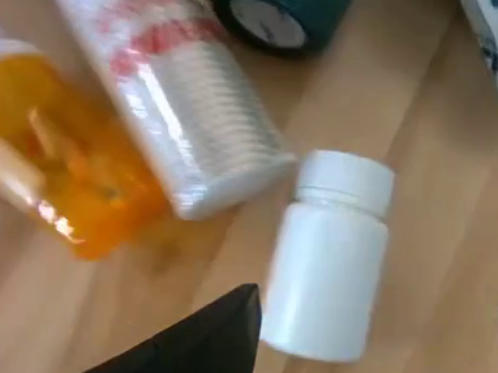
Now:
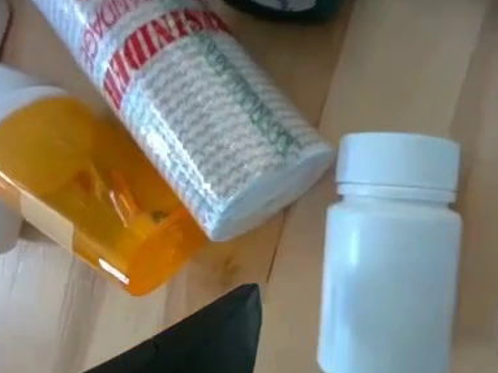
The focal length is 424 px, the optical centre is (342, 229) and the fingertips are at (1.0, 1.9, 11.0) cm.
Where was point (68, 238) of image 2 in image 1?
[33, 190]
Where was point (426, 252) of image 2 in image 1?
[364, 250]
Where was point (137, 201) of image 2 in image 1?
[109, 173]
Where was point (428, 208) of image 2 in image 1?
[369, 217]
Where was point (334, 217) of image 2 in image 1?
[293, 213]
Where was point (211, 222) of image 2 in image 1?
[189, 201]
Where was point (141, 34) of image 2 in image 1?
[165, 27]
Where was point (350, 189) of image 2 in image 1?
[313, 193]
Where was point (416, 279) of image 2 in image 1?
[354, 270]
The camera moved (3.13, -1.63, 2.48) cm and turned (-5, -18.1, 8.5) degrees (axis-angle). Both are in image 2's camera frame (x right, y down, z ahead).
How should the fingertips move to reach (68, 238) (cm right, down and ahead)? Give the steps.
In image 1: (33, 190)
Lens distortion: small
Corrected for the turn = (33, 190) rotated by (5, 18.1, -8.5) degrees = (198, 192)
Shift in x = 198 - 68 = 130 px
Pixels from centre = 198 - 342 = -144 px
Depth = (focal length * move right - pixels from centre * move ahead) / shift = (424 * 3.13 - (-144) * 2.48) / 130 = (1327.12 - (-357.12)) / 130 = 1684.24 / 130 = 13.0 cm
Right of the camera = (x - centre x) * depth / focal length = (68 - 342) * 13.0 / 424 = -8.4 cm
Down from the camera = (y - centre y) * depth / focal length = (238 - 229) * 13.0 / 424 = 0.3 cm
Offset = (right, down, depth) - fingertips = (-8.4, 0.3, 13.0) - (1.0, 1.9, 11.0) = (-9.4, -1.6, 2.0) cm
Between the fingers? no
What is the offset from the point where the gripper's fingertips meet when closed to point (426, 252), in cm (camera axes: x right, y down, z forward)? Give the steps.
In image 1: (364, 250)
Lens distortion: small
Corrected for the turn = (364, 250) rotated by (5, 18.1, -8.5) degrees = (505, 199)
Shift in x = 505 - 426 = 79 px
Pixels from centre = 505 - 342 = 163 px
Depth = (focal length * move right - pixels from centre * move ahead) / shift = (424 * 3.13 - 163 * 2.48) / 79 = (1327.12 - 404.24) / 79 = 922.88 / 79 = 11.7 cm
Right of the camera = (x - centre x) * depth / focal length = (426 - 342) * 11.7 / 424 = 2.3 cm
Down from the camera = (y - centre y) * depth / focal length = (252 - 229) * 11.7 / 424 = 0.6 cm
Offset = (right, down, depth) - fingertips = (2.3, 0.6, 11.7) - (1.0, 1.9, 11.0) = (1.3, -1.3, 0.7) cm
Between the fingers? maybe
